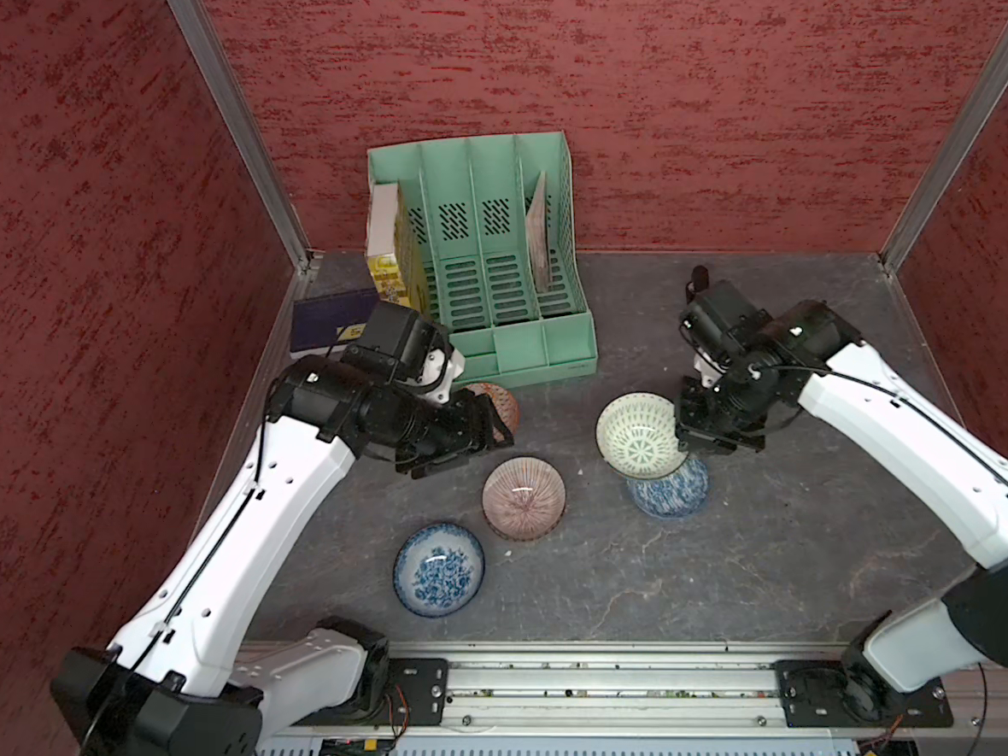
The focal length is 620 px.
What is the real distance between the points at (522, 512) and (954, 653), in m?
0.525
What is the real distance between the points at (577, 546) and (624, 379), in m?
0.292
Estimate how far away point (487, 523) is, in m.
0.829
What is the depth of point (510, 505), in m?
0.880
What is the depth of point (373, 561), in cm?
85.9
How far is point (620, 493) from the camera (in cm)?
91.9
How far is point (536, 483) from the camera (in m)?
0.890
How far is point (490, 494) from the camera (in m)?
0.861
